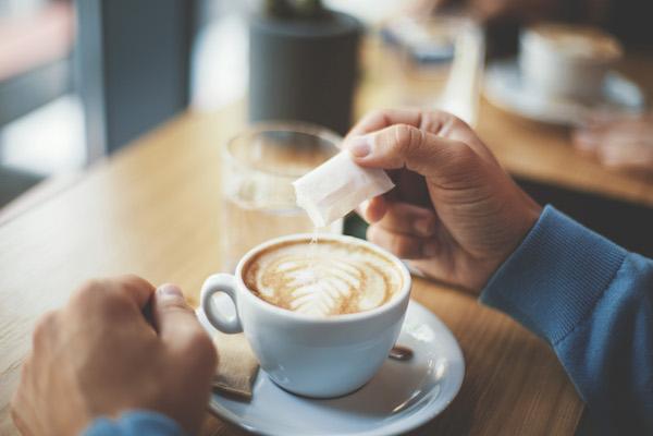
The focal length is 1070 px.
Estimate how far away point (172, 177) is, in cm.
80.5
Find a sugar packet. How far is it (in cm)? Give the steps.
Pixel: (339, 189)
Edges: (297, 202), (385, 173)
Size in the image = √((385 - 297)² + (202 - 173)²) = 93 px
Real size ≈ 5.2 cm
Distance = focal length · real size / size in the image = 1070 · 5.2 / 93 = 59.8 cm
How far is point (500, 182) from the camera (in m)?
0.642
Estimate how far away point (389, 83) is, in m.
1.021
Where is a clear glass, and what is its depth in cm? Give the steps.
Pixel: (268, 184)
Edges: (222, 269), (302, 123)
Size in the image = √((302 - 222)² + (269 - 123)²) = 166 px
Real size ≈ 10.9 cm
Distance = focal length · real size / size in the image = 1070 · 10.9 / 166 = 70.3 cm
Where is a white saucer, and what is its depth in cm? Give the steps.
Pixel: (553, 108)
Edges: (484, 91), (644, 105)
Size in the image = √((644 - 484)² + (105 - 91)²) = 161 px
Real size ≈ 14.5 cm
Distance = focal length · real size / size in the image = 1070 · 14.5 / 161 = 96.4 cm
